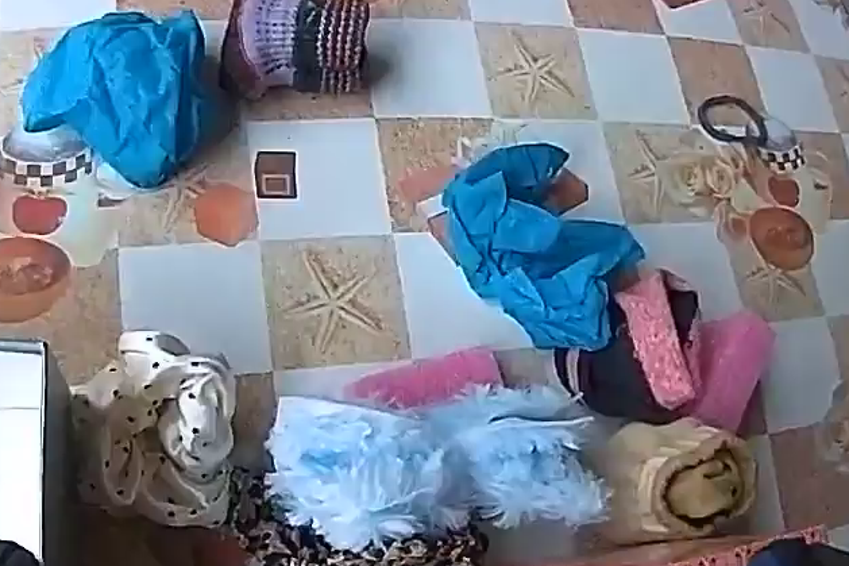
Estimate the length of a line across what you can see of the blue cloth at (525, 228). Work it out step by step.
Physical size ≈ 10.0 cm
Edges: (473, 164), (610, 333)
Apparent size = √((610 − 473)² + (333 − 164)²) = 218 px
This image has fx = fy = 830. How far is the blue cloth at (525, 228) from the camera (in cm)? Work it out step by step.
Distance = focal length × physical size ÷ apparent size = 830 × 10.0 ÷ 218 = 38.1 cm
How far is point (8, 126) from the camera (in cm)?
37.0
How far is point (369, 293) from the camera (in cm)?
39.0
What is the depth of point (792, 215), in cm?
47.2
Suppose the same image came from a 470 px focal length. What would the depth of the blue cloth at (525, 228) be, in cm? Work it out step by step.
Distance = focal length × physical size ÷ apparent size = 470 × 10.0 ÷ 218 = 21.6 cm
